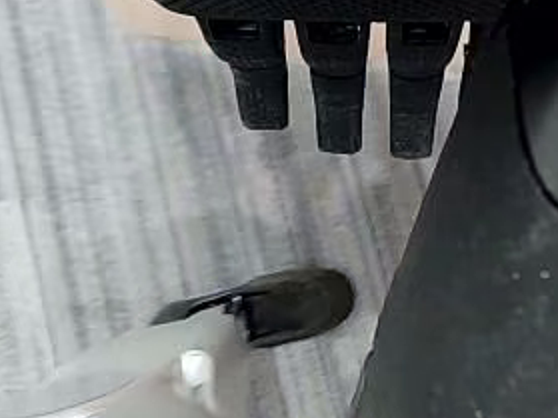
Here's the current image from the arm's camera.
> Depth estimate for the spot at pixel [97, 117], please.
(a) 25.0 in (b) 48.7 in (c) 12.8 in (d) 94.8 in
a
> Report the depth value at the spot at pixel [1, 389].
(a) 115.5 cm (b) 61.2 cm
b
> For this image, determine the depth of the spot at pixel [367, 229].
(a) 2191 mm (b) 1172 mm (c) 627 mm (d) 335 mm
c
